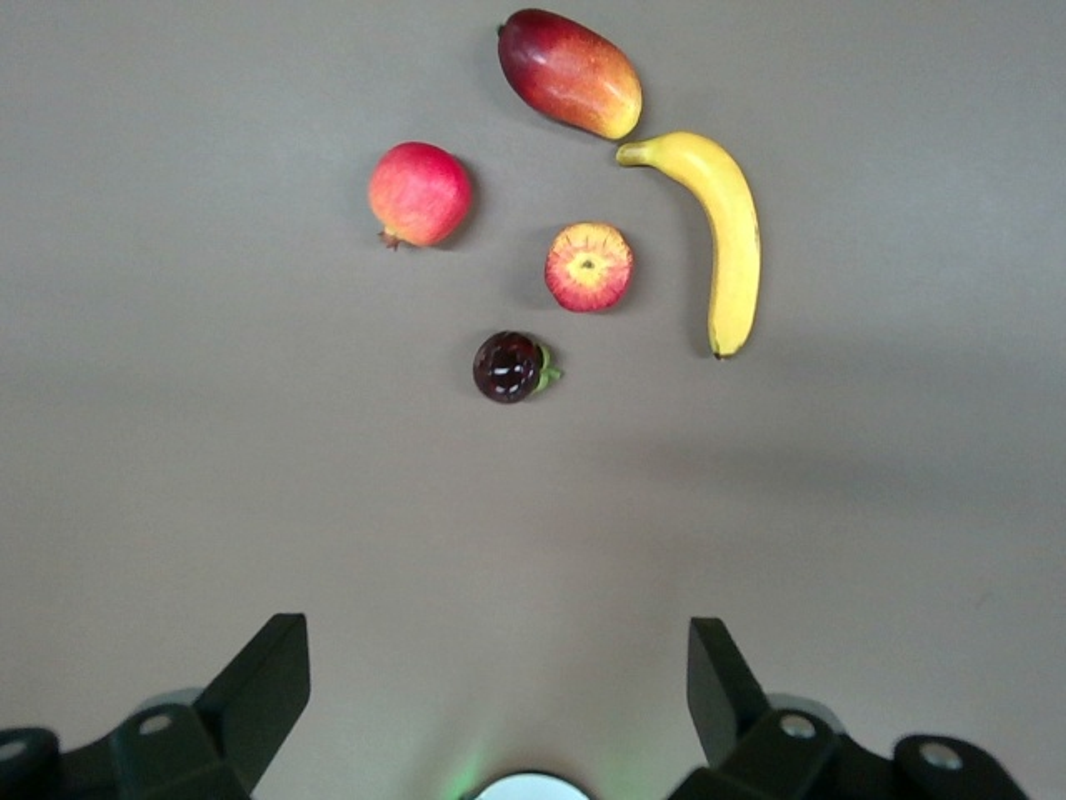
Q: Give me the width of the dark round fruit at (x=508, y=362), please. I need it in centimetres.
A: The dark round fruit at (x=508, y=362): about 5.6 centimetres.
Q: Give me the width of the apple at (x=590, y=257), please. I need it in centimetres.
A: The apple at (x=590, y=257): about 6.6 centimetres.
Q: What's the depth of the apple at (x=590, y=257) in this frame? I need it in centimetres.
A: 49.1 centimetres from the camera.
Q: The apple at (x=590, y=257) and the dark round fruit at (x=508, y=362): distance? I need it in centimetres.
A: Estimated: 10.8 centimetres.
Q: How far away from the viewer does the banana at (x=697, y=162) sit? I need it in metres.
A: 0.493 metres from the camera.
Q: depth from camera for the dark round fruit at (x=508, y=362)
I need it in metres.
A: Depth: 0.531 metres.
